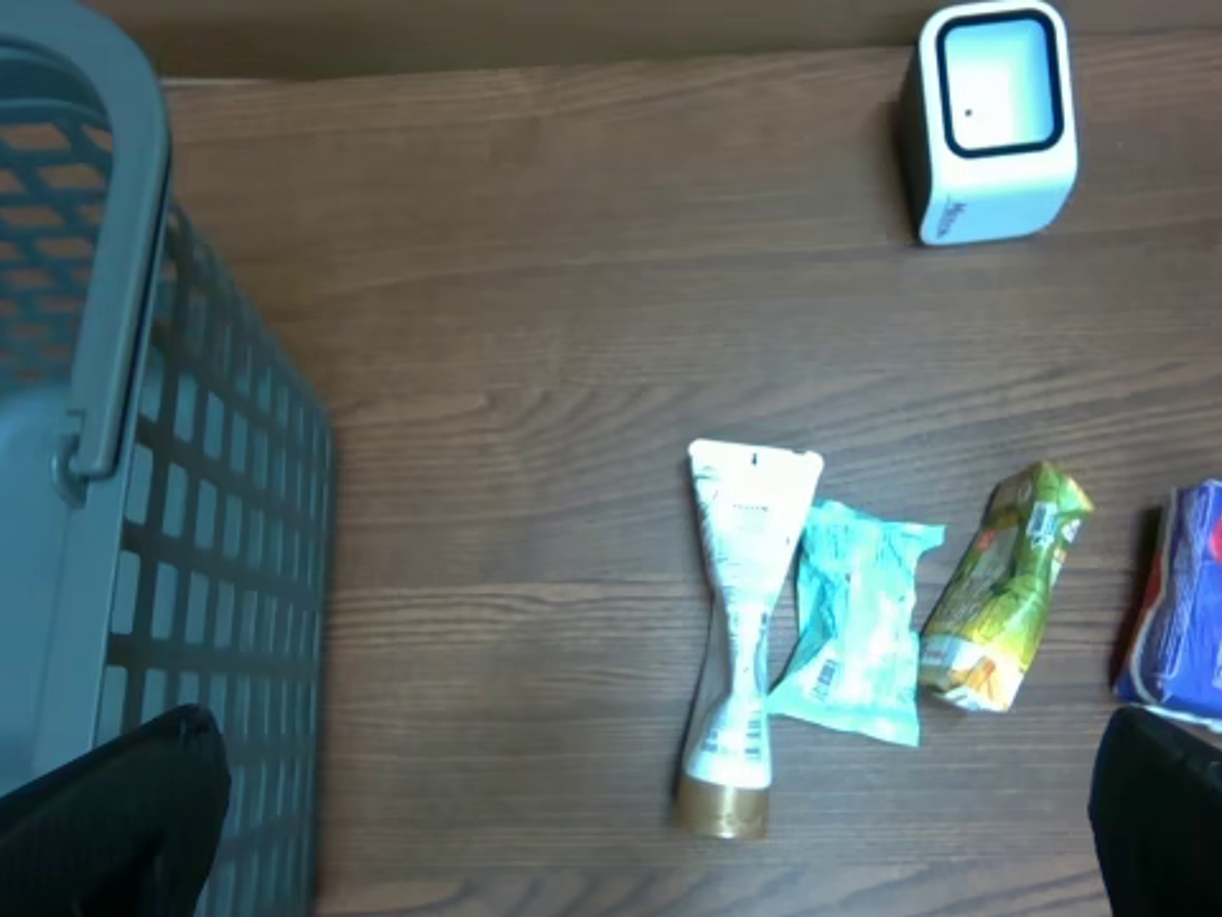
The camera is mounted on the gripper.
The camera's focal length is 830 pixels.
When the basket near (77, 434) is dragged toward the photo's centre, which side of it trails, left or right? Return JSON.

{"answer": "left"}

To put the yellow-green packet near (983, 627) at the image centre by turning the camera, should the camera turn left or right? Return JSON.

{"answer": "right"}

